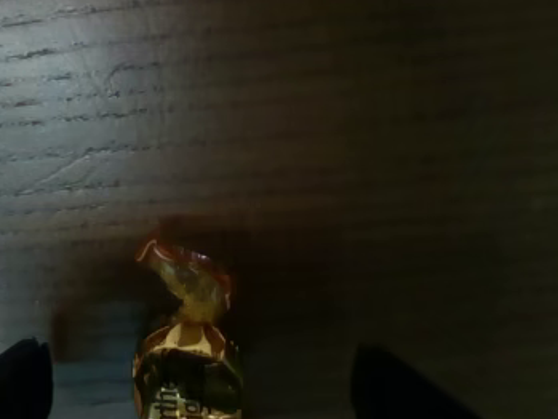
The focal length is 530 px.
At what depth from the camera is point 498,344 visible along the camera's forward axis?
11.9 centimetres

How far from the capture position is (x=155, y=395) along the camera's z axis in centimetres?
8.9

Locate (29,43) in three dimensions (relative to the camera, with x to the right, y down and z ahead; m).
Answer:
(-0.043, -0.028, 0.084)

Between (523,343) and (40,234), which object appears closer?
(40,234)

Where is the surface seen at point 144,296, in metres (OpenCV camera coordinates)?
(-0.027, 0.017, 0.102)

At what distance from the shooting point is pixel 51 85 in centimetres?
8.7

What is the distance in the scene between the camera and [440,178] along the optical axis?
10.5 centimetres

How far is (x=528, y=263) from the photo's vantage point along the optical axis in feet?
0.374

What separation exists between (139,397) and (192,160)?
43 millimetres

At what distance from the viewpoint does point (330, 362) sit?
0.114 meters

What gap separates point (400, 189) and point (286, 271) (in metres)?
0.027

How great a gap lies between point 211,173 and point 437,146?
4.3 centimetres

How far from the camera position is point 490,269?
113 mm

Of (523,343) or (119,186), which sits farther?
(523,343)

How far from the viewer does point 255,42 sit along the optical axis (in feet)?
0.299

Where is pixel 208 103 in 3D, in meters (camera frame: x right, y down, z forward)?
(-0.013, -0.019, 0.093)

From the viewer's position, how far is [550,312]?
11.8 cm

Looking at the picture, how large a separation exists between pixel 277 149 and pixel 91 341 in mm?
53

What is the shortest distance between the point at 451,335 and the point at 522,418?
0.094 feet

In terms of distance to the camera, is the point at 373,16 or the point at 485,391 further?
the point at 485,391
